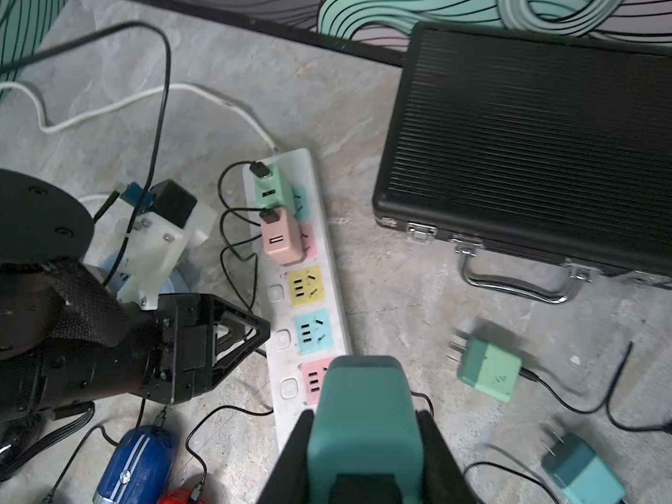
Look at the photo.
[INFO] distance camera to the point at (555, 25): 12.2 inches
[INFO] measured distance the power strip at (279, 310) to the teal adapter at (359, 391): 9.5 inches
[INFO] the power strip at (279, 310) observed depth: 12.5 inches
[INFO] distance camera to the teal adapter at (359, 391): 3.3 inches
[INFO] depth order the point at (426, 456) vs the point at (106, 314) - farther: the point at (106, 314)
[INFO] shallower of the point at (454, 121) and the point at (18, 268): the point at (18, 268)
